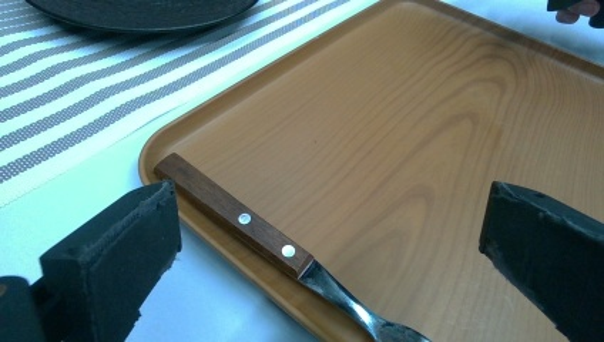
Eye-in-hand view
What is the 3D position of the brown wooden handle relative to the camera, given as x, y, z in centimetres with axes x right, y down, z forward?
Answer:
(-4.2, 1.8, 15.7)
